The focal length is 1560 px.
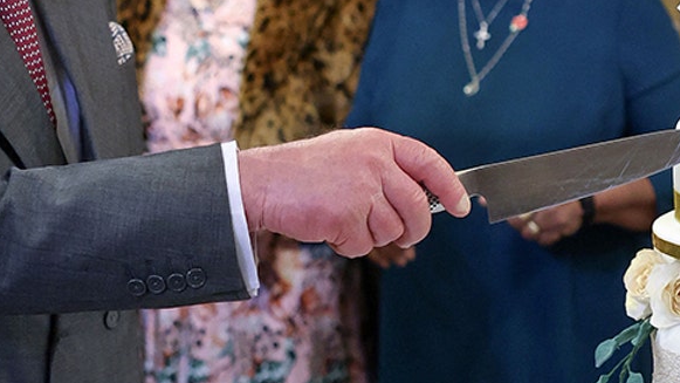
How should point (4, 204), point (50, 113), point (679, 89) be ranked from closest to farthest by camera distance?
point (4, 204), point (50, 113), point (679, 89)

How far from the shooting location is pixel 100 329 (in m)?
1.84

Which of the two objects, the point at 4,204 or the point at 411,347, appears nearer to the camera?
the point at 4,204

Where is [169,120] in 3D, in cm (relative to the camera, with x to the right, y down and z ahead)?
(-35, -15, 321)

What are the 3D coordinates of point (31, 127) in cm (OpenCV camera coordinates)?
(-34, -7, 174)

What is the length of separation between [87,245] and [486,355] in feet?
5.61

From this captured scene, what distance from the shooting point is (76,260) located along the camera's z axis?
151 cm

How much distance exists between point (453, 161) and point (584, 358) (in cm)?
46

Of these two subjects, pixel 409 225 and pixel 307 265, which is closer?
pixel 409 225

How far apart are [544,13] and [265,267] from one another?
30.5 inches

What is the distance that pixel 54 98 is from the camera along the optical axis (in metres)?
1.83

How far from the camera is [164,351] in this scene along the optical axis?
3282mm

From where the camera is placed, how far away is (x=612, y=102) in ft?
9.66

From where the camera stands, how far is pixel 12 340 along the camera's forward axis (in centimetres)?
172

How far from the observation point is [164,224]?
151 cm

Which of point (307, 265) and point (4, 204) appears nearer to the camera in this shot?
point (4, 204)

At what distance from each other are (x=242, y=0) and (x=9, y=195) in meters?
1.81

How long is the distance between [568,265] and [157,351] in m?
0.89

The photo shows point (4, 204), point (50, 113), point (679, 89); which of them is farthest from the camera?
point (679, 89)

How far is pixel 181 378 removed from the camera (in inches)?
129

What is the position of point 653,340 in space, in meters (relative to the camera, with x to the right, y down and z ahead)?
(0.32, 0.15, 1.61)

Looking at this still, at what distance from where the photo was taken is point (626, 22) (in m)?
2.97

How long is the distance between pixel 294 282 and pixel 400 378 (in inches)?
11.6
